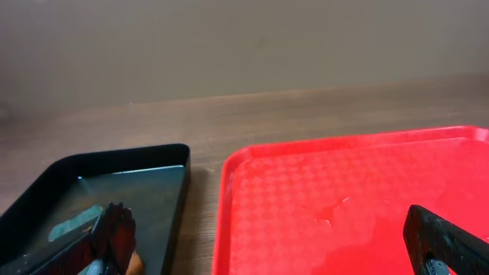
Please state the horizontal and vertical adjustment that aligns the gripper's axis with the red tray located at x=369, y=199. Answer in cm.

Right 11.8 cm, then down 14.7 cm.

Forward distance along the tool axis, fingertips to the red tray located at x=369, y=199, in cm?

About 17.7 cm.

